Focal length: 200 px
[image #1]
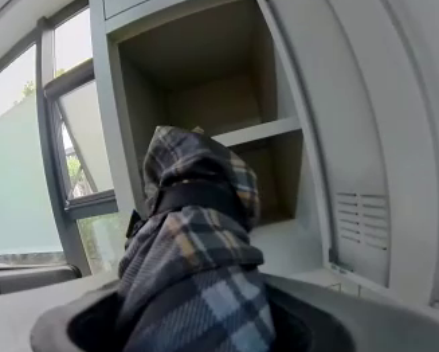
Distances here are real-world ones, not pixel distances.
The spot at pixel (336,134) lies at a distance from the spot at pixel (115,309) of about 25.5 centimetres.
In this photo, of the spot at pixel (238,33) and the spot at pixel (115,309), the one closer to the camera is the spot at pixel (115,309).
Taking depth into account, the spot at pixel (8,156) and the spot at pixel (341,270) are 219.6 centimetres apart.
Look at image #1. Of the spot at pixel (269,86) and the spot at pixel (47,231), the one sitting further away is the spot at pixel (47,231).
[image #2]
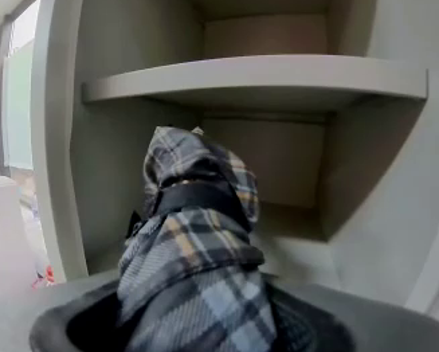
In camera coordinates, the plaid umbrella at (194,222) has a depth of 9.0 centimetres.
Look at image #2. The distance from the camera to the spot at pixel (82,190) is 18.0 centimetres.
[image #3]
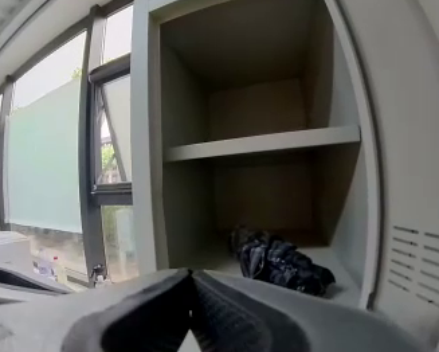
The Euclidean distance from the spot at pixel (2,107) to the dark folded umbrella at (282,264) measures 331.3 centimetres.
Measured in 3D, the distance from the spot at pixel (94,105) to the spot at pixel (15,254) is 109.4 centimetres.
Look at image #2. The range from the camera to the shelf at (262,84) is 13.8 centimetres.
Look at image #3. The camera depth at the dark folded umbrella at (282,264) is 23.6 centimetres.
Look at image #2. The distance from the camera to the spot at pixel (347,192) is 26.0 centimetres.
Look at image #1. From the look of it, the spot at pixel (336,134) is 22.0 centimetres from the camera.
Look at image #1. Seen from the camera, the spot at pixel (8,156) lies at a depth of 118.1 centimetres.
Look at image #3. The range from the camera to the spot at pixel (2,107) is 162.4 centimetres.
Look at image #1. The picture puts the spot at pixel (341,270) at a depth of 23.3 centimetres.
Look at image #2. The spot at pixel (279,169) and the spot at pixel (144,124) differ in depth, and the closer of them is the spot at pixel (144,124).
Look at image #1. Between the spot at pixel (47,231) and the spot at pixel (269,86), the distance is 171.6 centimetres.
